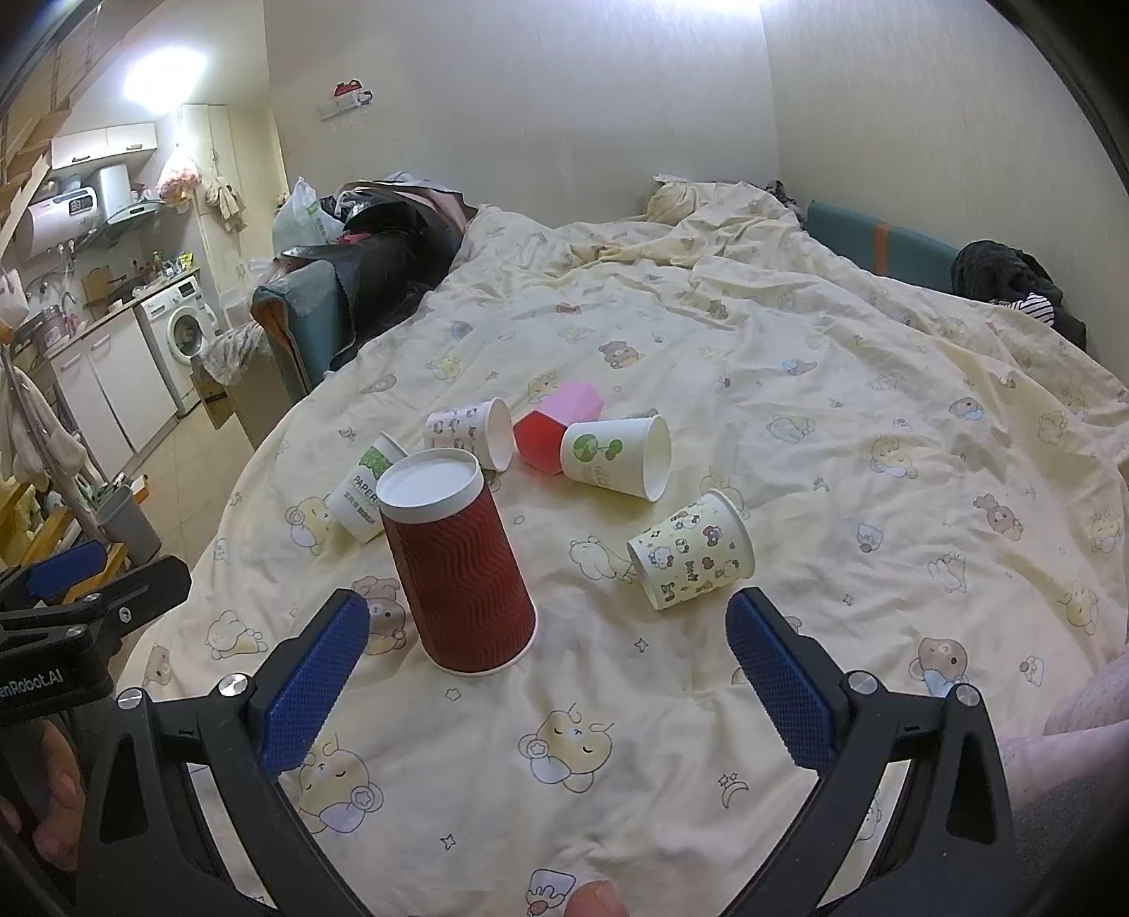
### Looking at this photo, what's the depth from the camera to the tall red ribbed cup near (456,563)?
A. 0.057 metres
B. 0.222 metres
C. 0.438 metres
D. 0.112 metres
B

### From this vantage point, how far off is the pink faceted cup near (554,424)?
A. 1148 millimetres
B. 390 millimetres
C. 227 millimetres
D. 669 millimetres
B

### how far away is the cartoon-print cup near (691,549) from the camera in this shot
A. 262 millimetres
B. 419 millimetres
A

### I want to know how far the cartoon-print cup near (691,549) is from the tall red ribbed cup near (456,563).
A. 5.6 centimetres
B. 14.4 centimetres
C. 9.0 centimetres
B

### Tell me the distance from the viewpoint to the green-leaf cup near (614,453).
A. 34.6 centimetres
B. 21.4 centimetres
A

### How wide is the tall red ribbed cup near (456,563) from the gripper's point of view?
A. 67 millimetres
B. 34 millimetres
A

